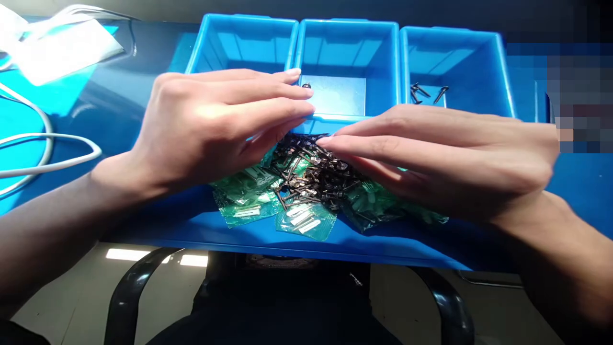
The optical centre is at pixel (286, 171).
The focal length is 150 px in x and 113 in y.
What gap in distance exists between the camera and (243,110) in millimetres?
75

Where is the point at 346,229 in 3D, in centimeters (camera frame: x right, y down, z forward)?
(6.2, 8.0, 15.6)

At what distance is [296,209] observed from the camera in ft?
0.516

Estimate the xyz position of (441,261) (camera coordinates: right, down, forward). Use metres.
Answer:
(0.154, 0.120, 0.151)

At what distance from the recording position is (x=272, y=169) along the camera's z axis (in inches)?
6.11

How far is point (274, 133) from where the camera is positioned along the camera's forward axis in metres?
0.116

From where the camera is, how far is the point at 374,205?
0.508ft

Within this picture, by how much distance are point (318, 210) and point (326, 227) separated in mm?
23

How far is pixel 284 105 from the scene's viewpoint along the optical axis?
88 millimetres

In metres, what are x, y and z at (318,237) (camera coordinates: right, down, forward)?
(0.032, 0.089, 0.154)

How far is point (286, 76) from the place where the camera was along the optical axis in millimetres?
123

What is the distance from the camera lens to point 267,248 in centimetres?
15.7

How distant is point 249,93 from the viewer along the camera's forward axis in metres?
0.084
